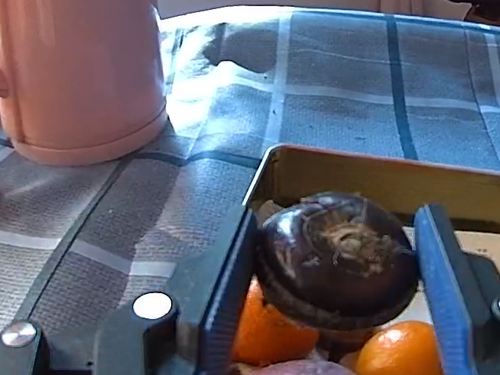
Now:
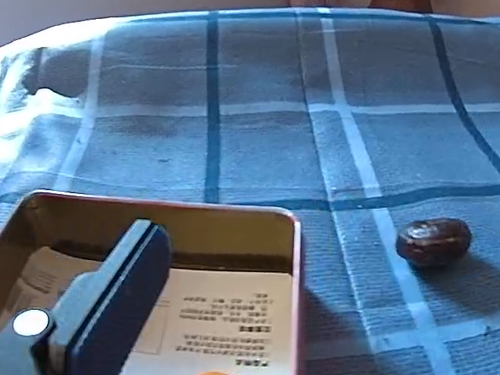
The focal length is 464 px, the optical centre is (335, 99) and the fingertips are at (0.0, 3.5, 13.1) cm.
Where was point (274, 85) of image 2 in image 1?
[449, 85]
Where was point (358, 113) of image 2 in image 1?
out of view
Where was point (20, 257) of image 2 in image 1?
[258, 206]
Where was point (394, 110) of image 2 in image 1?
out of view
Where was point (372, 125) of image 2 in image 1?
out of view
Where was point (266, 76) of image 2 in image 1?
[441, 77]
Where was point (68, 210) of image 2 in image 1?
[313, 164]
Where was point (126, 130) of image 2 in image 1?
[317, 108]
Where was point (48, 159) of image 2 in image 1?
[245, 125]
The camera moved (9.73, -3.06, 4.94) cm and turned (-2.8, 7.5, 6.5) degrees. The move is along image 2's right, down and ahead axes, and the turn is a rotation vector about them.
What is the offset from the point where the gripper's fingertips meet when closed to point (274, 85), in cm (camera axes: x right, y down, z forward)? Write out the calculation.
In image 1: (449, 85)
Lens distortion: small
Without the rotation = (449, 85) rotated by (2.8, -7.5, -6.5) degrees = (383, 54)
Parallax in x = 383 - 274 = 109 px
Pixels from centre = 383 - 335 = 48 px
Depth = (focal length * move right - pixels from centre * move ahead) / parallax = (464 * 9.73 - 48 * 4.94) / 109 = (4514.72 - 237.12) / 109 = 4277.6 / 109 = 39.2 cm
Right of the camera = (x - centre x) * depth / focal length = (274 - 335) * 39.2 / 464 = -5.2 cm
Down from the camera = (y - centre y) * depth / focal length = (85 - 99) * 39.2 / 464 = -1.2 cm
Offset = (right, down, depth) - fingertips = (-5.2, -1.2, 39.2) - (0.0, 3.5, 13.1) = (-5.2, -4.7, 26.1) cm
Between the fingers? no
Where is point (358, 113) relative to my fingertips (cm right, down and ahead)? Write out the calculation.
In image 1: out of view, so can't triangulate
Depth: about 37.4 cm
Right of the camera = (x - centre x) * depth / focal length = (358 - 335) * 37.4 / 464 = 1.9 cm
Down from the camera = (y - centre y) * depth / focal length = (113 - 99) * 37.4 / 464 = 1.1 cm
Offset = (right, down, depth) - fingertips = (1.9, 1.1, 37.4) - (0.0, 3.5, 13.1) = (1.9, -2.4, 24.3) cm
Between the fingers? no
